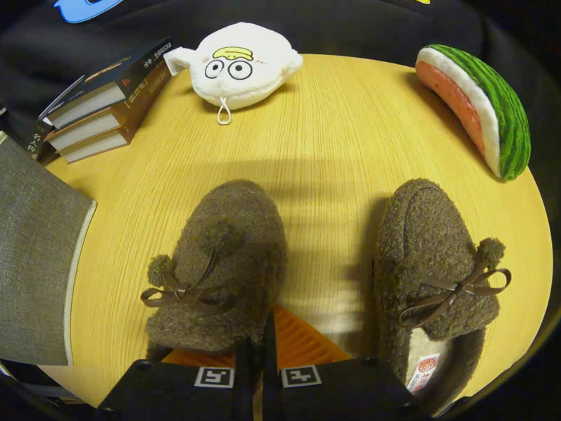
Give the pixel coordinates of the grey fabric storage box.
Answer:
(13, 260)

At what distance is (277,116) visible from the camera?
28.0cm

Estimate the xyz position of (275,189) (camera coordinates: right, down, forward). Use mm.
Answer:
(-5, -23, 224)

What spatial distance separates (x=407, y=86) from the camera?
0.315m

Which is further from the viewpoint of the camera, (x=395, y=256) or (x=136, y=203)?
(x=136, y=203)

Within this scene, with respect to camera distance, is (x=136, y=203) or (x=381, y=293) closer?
(x=381, y=293)

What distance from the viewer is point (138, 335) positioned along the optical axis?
0.159 m

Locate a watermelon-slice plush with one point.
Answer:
(477, 110)

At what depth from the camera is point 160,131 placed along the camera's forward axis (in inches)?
11.53

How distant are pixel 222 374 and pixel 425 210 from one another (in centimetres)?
16.5

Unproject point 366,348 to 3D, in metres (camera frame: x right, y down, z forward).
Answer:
(0.074, 0.128, 0.147)

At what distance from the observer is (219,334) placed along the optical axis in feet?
0.306

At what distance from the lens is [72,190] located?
19.1cm

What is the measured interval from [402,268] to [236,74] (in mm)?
283

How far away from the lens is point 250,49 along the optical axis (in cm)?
22.6

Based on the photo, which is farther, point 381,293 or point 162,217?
point 162,217

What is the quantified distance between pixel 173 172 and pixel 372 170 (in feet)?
0.735

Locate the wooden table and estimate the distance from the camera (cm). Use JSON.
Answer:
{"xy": [336, 127], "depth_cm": 26.2}

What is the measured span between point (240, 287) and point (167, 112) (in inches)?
13.69

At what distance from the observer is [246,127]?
0.273 meters

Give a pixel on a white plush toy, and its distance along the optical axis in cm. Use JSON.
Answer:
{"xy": [241, 68], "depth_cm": 23.1}
